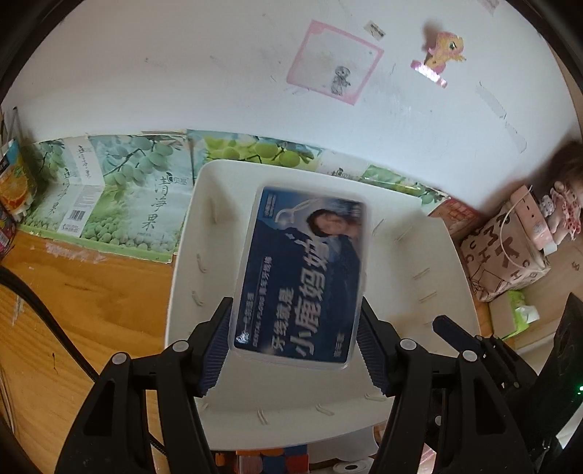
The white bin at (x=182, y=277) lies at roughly 14.8 centimeters from the camera.
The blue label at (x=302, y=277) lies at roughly 9.4 centimeters from the camera.
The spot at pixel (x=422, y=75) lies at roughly 14.7 centimeters from the camera.
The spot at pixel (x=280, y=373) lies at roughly 19.5 centimeters from the camera.
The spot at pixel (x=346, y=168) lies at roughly 25.4 centimeters from the camera.
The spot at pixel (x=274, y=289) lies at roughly 9.3 centimeters from the camera.
